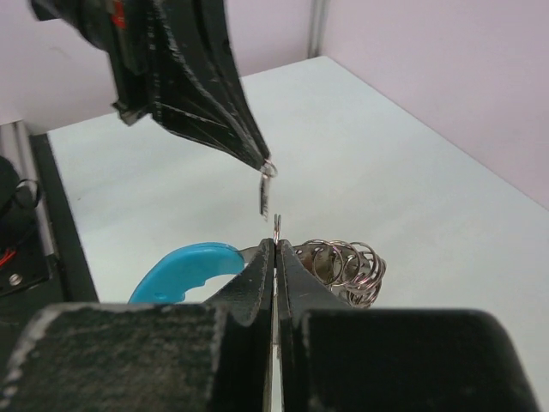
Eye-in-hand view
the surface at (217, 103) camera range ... 8.4 in
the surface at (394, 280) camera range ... 18.9 in
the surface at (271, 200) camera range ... 22.4 in
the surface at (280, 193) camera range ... 22.9 in
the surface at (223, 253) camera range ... 6.5 in
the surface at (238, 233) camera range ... 20.5 in
